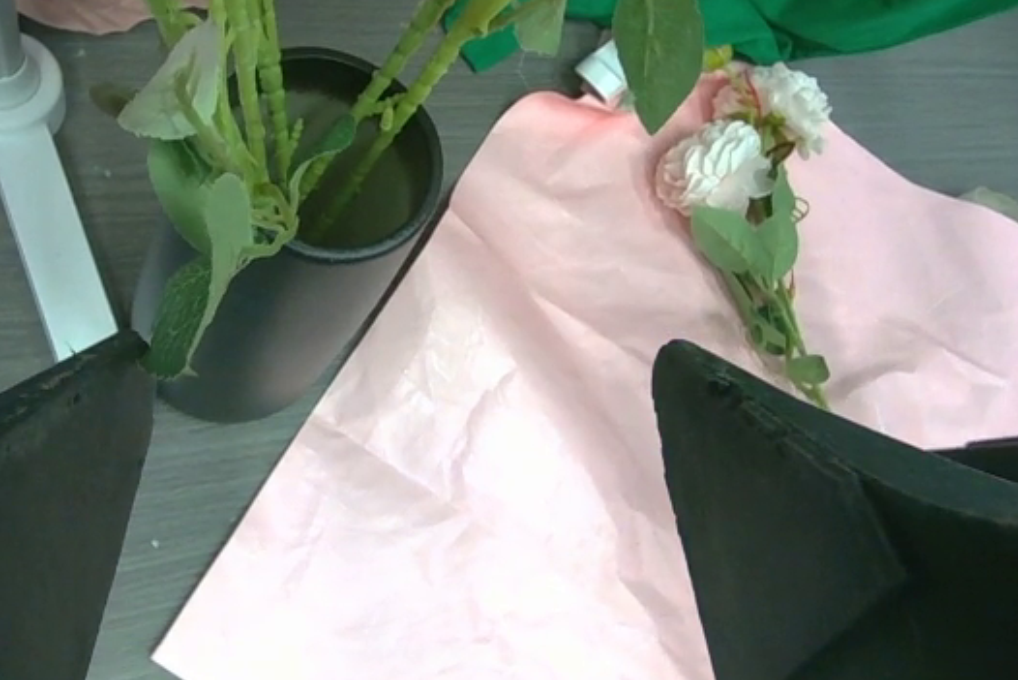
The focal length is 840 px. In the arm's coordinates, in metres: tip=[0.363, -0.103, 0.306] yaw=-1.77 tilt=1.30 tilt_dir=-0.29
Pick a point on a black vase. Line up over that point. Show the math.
Black vase: pixel (302, 301)
Where the gripper would land: (213, 512)
Offset right in the picture ~ 0.002 m
Offset up in the picture ~ 0.045 m
Picture right, in the arm's axes = (cos(yaw), sin(yaw)) = (cos(-1.77), sin(-1.77)) = (-0.198, -0.980)
Picture up, in the arm's axes = (-sin(yaw), cos(yaw)) = (0.980, -0.198)
Move = offset right * picture right + offset up * picture up = 0.002 * (-0.198, -0.980) + 0.045 * (0.980, -0.198) = (0.044, -0.011) m
Goal = tip + move = (0.363, -0.103) + (0.044, -0.011) = (0.407, -0.114) m
Distance to move = sqrt(0.044**2 + (-0.011)**2) = 0.045 m
Already lined up (within 0.02 m)? 0.045 >= 0.02, so no
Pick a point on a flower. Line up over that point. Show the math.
Flower: pixel (713, 173)
Where the gripper would land: (213, 512)
Offset right in the picture ~ 0.277 m
Offset up in the picture ~ 0.206 m
Picture right, in the arm's axes = (cos(yaw), sin(yaw)) = (cos(-1.77), sin(-1.77)) = (-0.198, -0.980)
Picture up, in the arm's axes = (-sin(yaw), cos(yaw)) = (0.980, -0.198)
Move = offset right * picture right + offset up * picture up = 0.277 * (-0.198, -0.980) + 0.206 * (0.980, -0.198) = (0.147, -0.312) m
Goal = tip + move = (0.363, -0.103) + (0.147, -0.312) = (0.510, -0.415) m
Distance to move = sqrt(0.147**2 + (-0.312)**2) = 0.345 m
Already lined up (within 0.02 m)? 0.345 >= 0.02, so no
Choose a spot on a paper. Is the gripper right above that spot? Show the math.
Paper: pixel (451, 570)
Where the gripper would land: (213, 512)
Offset right in the picture ~ 0.121 m
Offset up in the picture ~ -0.024 m
Picture right, in the arm's axes = (cos(yaw), sin(yaw)) = (cos(-1.77), sin(-1.77)) = (-0.198, -0.980)
Picture up, in the arm's axes = (-sin(yaw), cos(yaw)) = (0.980, -0.198)
Move = offset right * picture right + offset up * picture up = 0.121 * (-0.198, -0.980) + (-0.024) * (0.980, -0.198) = (-0.047, -0.114) m
Goal = tip + move = (0.363, -0.103) + (-0.047, -0.114) = (0.316, -0.217) m
Distance to move = sqrt((-0.047)**2 + (-0.114)**2) = 0.123 m
Lined up (within 0.02 m)? 0.123 >= 0.02, so no
